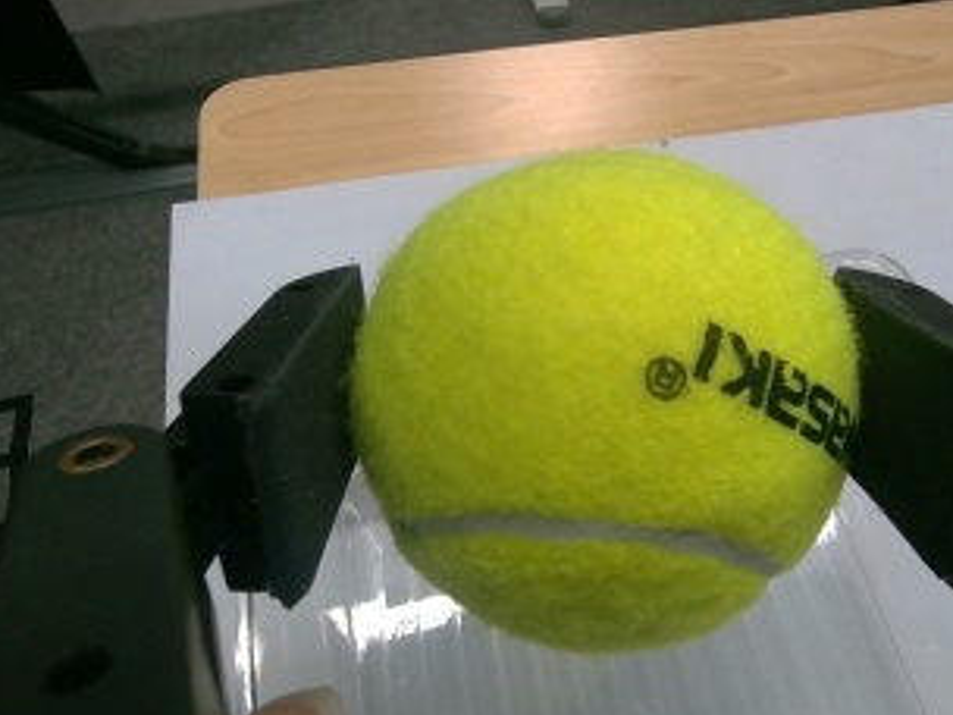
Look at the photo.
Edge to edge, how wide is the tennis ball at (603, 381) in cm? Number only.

6.8

